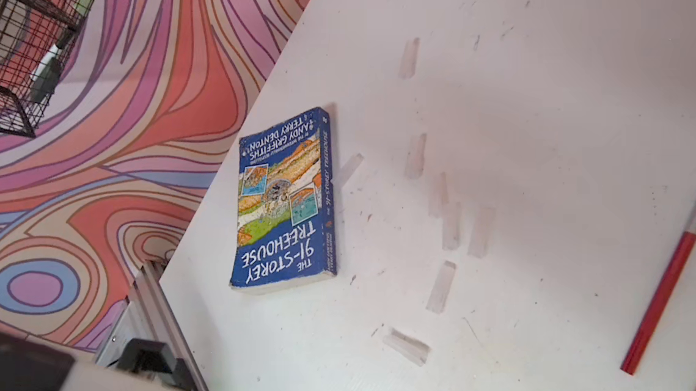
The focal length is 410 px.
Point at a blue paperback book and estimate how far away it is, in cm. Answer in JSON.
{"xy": [284, 157], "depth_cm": 52.2}
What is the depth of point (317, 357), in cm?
43.8
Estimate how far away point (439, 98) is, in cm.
43.1
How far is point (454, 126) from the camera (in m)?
0.41
